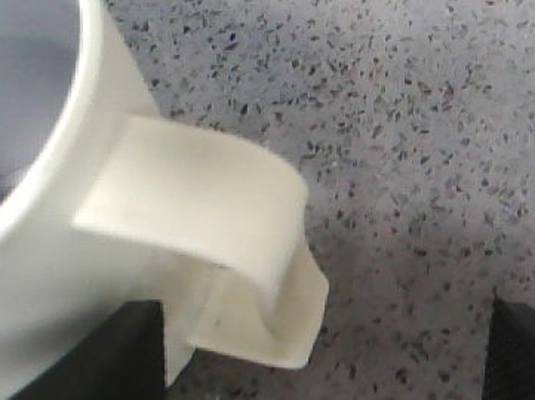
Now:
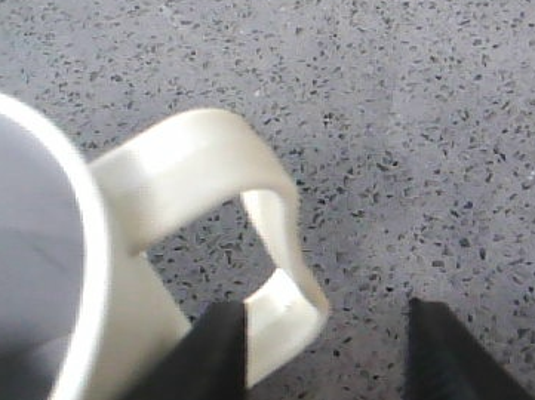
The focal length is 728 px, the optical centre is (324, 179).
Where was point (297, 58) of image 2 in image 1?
out of view
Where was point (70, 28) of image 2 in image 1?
out of view
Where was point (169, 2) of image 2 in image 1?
out of view
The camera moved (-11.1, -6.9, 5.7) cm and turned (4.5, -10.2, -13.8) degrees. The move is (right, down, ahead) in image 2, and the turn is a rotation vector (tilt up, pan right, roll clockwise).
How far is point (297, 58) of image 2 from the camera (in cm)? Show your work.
In image 1: out of view, so can't triangulate
Depth ≈ 23.7 cm
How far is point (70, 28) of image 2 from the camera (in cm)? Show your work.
In image 1: out of view, so can't triangulate
Depth ≈ 25.7 cm
